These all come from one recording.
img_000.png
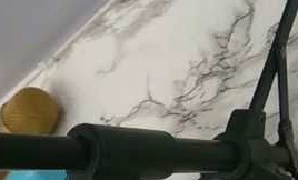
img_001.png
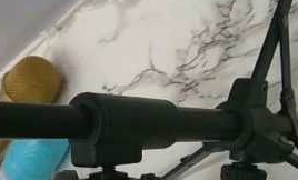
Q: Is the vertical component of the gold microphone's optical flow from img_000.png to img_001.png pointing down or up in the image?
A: up
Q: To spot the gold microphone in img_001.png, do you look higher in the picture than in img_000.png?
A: yes
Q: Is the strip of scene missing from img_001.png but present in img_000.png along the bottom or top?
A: top
